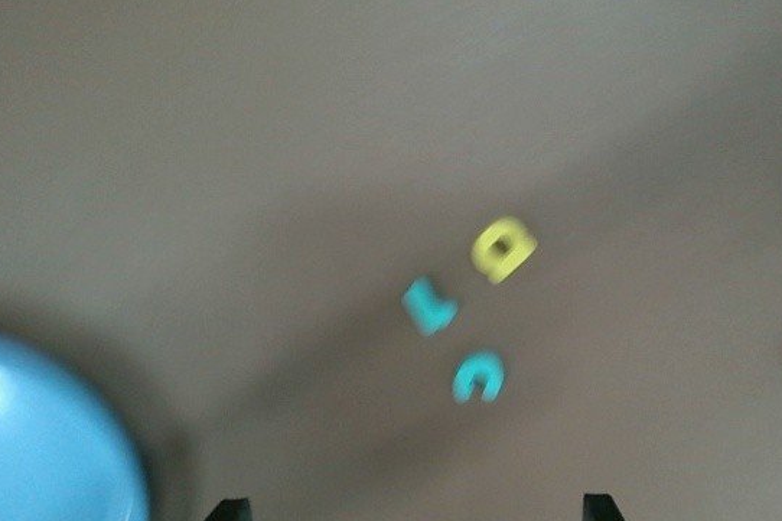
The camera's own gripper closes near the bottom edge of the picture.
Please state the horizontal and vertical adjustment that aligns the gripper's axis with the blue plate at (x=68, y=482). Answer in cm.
19 centimetres left; 5 centimetres down
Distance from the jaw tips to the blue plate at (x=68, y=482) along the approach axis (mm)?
about 123 millimetres
